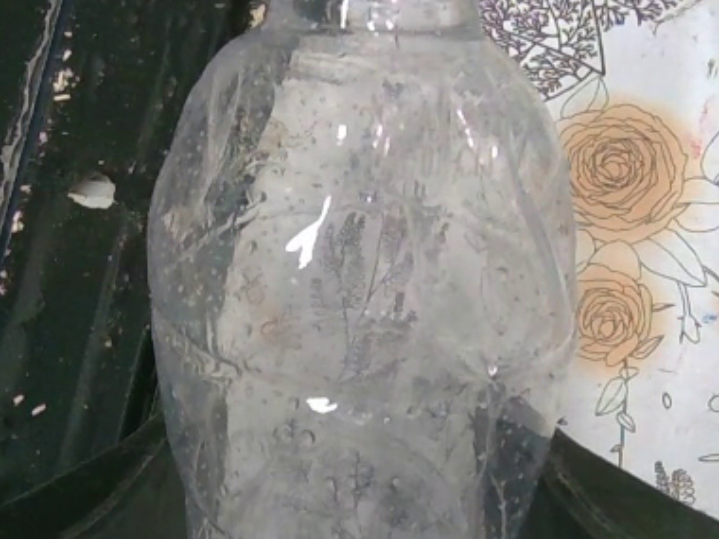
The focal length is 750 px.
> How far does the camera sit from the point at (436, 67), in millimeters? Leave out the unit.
79
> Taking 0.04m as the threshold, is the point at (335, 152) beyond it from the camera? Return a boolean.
true
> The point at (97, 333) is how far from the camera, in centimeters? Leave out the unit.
24.6
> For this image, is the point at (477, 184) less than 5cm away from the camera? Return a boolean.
false
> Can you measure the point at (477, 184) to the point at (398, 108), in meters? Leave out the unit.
0.011
